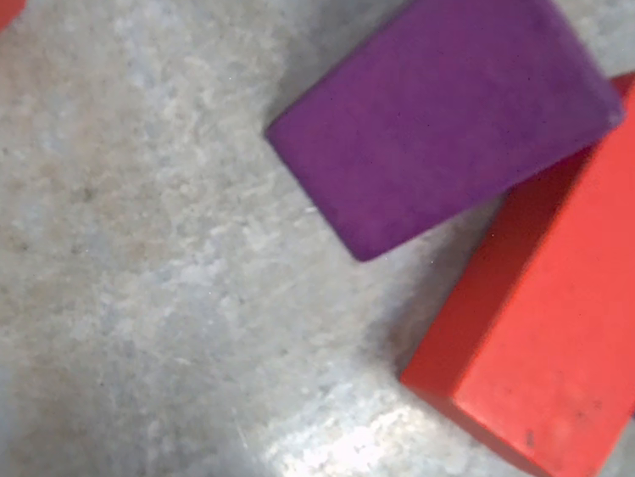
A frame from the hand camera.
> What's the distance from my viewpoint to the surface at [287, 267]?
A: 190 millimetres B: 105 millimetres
B
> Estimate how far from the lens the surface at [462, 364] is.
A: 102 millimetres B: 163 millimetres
A
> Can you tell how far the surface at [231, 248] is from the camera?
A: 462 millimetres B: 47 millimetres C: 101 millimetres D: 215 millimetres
C
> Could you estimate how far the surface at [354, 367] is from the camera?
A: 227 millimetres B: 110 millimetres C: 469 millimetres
B
